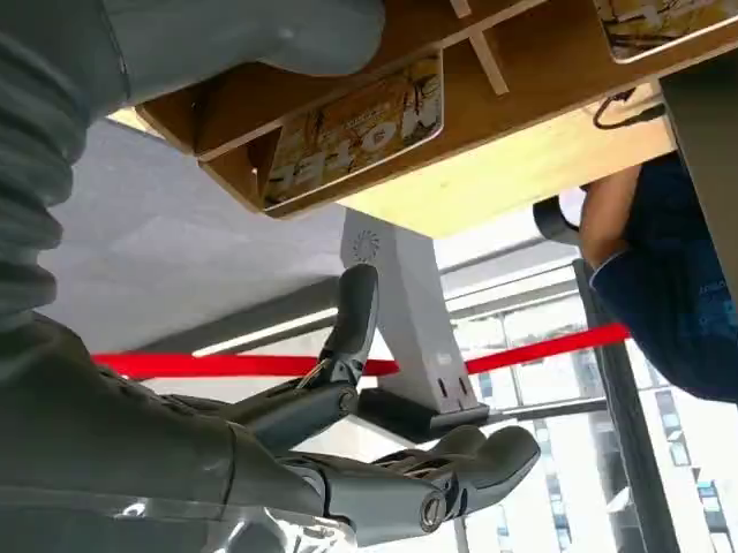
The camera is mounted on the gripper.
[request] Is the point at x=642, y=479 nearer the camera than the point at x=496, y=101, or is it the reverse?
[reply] The point at x=496, y=101
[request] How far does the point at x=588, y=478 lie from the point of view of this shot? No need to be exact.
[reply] 133 inches
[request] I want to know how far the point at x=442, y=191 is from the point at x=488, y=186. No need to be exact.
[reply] 2 inches
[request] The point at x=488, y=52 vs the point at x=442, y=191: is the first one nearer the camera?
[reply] Yep
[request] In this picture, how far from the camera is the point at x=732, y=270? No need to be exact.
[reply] 10 inches
